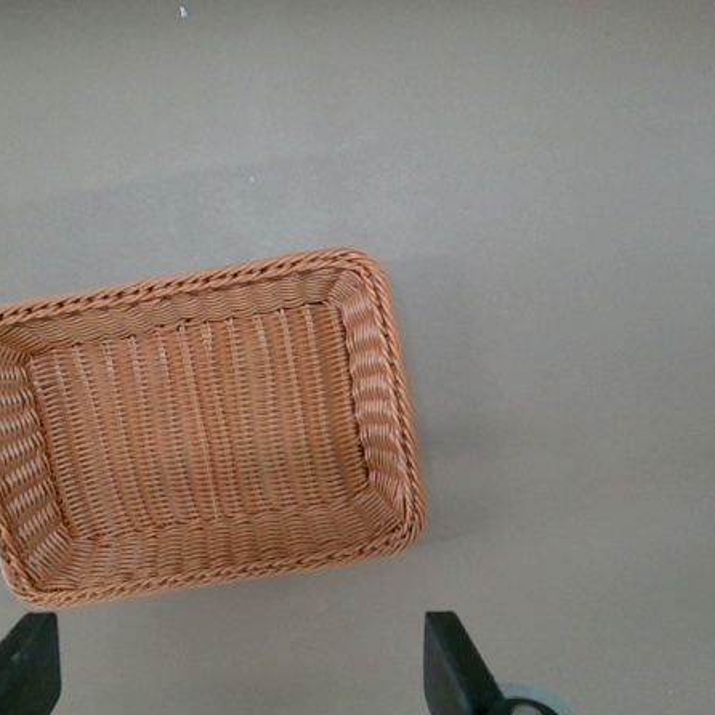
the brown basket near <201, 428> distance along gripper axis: 0.38 metres
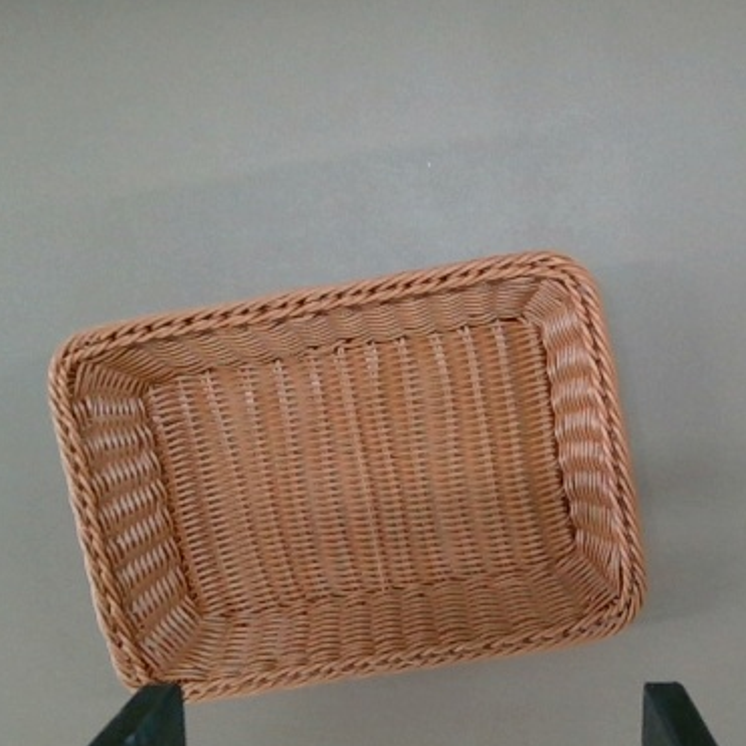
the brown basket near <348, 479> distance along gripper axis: 0.38 metres
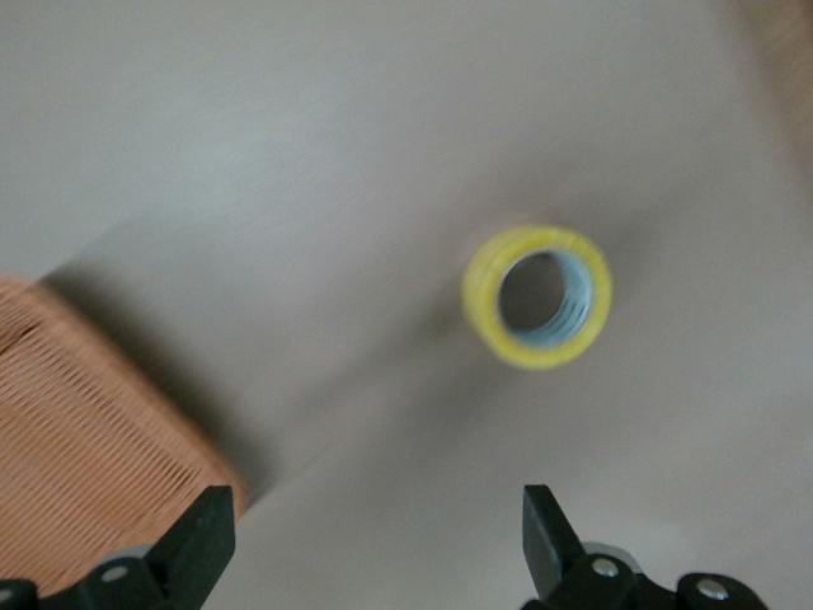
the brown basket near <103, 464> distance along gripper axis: 0.24 metres
